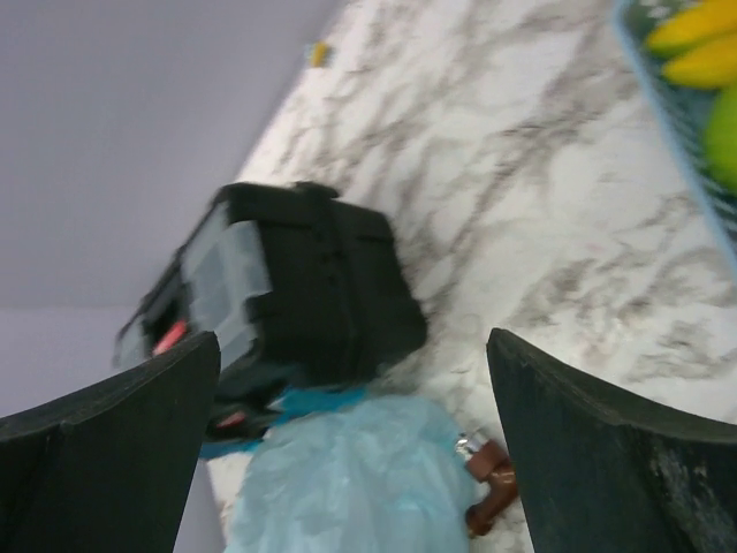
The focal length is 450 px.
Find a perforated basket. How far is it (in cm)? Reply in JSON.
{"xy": [682, 108], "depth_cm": 30.7}
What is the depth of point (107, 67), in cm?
59.4
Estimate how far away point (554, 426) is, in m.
0.093
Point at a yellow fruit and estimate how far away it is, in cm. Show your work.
Position in the image: (707, 68)
Edges: (697, 47), (711, 88)
Size in pixels = √((711 − 697)² + (88 − 47)²) = 43 px
Physical size ≈ 2.8 cm
Depth = focal length × physical size ÷ size in pixels = 450 × 2.8 ÷ 43 = 29.3 cm
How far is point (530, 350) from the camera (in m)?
0.117
